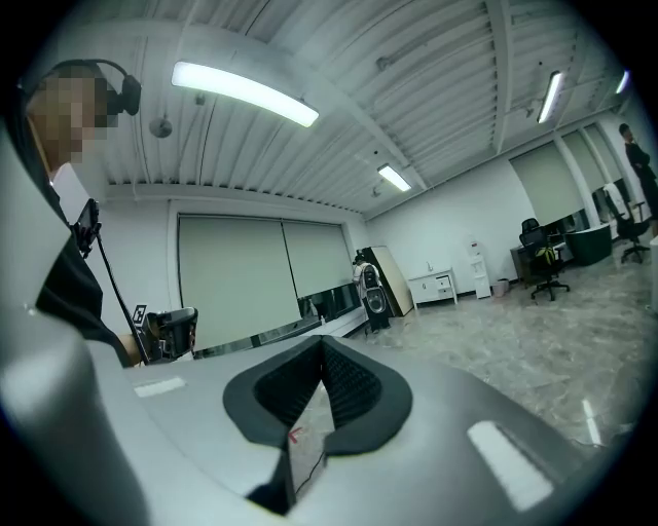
<question>Estimate the distance from the camera to the point at [240, 138]. Answer in m. Digits only.</question>
<answer>1.39</answer>
<question>I want the one farther from the camera, the point at [368, 282] or the point at [259, 185].</question>
<answer>point at [368, 282]</answer>
<question>Tell me the depth offset from the point at [192, 330] to the point at [436, 147]. Answer in m. Digits only.</question>
<answer>1.78</answer>
